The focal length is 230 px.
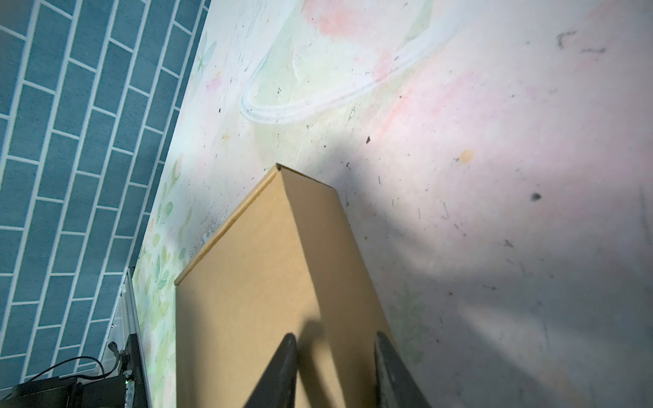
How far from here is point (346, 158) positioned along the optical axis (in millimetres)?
164

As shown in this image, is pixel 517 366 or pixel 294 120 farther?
pixel 294 120

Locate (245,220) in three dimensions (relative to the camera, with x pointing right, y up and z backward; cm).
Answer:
(-5.5, -0.4, -14.6)

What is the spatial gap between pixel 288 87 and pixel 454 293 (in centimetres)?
22.0

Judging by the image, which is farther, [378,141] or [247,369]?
[378,141]

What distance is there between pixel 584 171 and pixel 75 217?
0.760 meters

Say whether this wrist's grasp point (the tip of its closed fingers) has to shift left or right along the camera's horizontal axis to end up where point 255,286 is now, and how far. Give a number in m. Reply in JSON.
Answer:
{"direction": "left", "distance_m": 0.041}

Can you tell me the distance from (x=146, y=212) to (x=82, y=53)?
12.33 inches

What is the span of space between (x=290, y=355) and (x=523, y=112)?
0.135 metres

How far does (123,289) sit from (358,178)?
0.717 meters

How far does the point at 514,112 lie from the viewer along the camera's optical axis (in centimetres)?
10.4

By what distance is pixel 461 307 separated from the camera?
105 millimetres

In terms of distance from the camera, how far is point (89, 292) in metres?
0.550

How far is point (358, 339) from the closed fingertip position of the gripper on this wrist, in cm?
1.4

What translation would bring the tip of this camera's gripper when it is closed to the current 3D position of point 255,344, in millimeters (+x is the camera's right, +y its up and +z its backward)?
(-38, -12, -22)

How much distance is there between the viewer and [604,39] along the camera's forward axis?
89 millimetres

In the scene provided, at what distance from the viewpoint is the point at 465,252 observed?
10.7cm

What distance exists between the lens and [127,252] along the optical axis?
0.575 metres

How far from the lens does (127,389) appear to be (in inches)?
14.06

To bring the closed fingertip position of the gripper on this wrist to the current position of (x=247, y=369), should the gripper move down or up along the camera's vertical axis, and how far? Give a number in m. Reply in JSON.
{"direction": "down", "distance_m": 0.025}

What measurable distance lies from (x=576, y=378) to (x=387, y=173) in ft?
0.360

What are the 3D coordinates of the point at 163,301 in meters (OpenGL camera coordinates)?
(-0.277, -0.134, -0.377)

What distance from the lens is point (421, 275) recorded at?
118 mm

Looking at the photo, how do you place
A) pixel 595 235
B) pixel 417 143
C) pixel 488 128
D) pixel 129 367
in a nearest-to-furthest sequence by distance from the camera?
pixel 595 235 → pixel 488 128 → pixel 417 143 → pixel 129 367

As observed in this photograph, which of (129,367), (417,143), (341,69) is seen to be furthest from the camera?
(129,367)

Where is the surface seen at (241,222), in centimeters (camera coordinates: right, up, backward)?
(-5.8, -0.5, -14.8)

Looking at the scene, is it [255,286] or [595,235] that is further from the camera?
[255,286]
